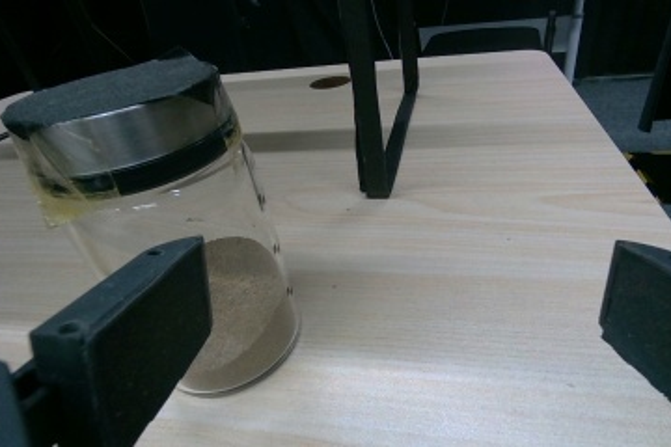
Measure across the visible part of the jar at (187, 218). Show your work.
Actual span ≈ 5.0 cm
Endpoints: (92, 260), (259, 187)
Span in pixels = √((259 − 92)² + (260 − 187)²) = 182 px
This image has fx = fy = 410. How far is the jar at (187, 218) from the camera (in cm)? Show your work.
Distance from the camera = focal length × actual span ÷ span in pixels = 410 × 5.0 ÷ 182 = 11.3 cm
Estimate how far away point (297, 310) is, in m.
0.172
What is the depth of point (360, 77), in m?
0.203
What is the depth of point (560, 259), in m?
0.186
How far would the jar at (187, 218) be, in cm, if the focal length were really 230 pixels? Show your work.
Distance from the camera = focal length × actual span ÷ span in pixels = 230 × 5.0 ÷ 182 = 6.3 cm
